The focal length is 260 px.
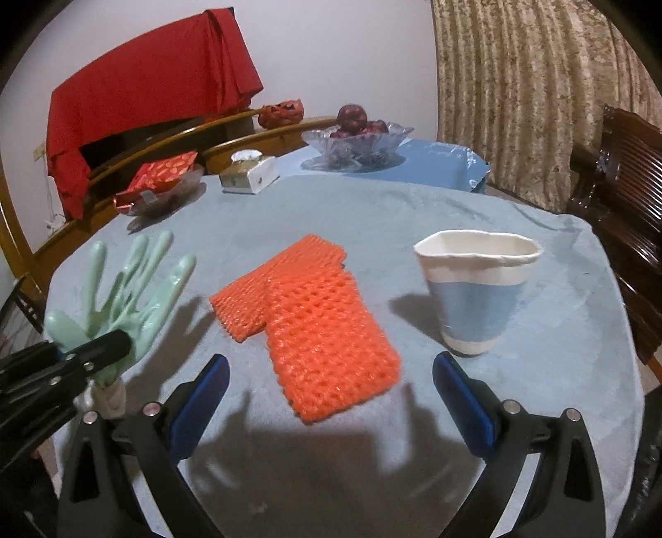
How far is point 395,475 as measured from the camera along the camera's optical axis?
107 mm

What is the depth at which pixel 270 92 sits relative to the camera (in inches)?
49.25

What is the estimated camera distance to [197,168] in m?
0.543

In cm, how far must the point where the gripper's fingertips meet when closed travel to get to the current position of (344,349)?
1.6

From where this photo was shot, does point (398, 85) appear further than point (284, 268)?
Yes

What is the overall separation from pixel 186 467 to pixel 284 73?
72.39 inches

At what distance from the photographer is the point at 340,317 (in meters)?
0.161

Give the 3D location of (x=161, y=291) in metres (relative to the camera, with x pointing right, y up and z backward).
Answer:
(-0.119, -0.007, -0.150)

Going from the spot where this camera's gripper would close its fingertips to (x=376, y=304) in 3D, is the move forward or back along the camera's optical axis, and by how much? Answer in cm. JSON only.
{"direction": "forward", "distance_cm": 8.0}

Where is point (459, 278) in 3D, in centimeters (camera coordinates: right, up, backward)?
(7.4, 0.2, -13.4)

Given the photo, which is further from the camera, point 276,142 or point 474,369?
point 276,142

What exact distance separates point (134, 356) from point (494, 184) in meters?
2.366

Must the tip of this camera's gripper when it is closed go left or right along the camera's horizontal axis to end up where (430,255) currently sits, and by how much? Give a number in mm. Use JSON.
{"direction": "right", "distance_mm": 57}

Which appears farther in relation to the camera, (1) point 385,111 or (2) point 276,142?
(1) point 385,111

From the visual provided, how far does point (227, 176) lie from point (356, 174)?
11.09 inches

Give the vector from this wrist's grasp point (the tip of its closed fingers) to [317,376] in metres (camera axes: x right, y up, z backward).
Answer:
(-0.008, -0.015, -0.004)

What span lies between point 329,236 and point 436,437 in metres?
0.244

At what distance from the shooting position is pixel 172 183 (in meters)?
0.464

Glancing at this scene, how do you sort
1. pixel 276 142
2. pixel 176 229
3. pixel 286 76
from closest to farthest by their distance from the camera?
pixel 176 229, pixel 276 142, pixel 286 76

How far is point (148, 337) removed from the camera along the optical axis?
0.137 meters

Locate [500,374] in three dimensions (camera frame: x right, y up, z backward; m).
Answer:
(0.119, -0.064, -0.141)

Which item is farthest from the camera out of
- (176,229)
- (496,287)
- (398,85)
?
(398,85)

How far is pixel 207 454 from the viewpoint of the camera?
124 mm

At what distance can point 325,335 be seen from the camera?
15.1cm

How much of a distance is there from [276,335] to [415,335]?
10.1cm

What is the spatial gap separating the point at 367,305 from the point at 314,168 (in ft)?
1.580

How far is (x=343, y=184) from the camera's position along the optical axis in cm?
42.0
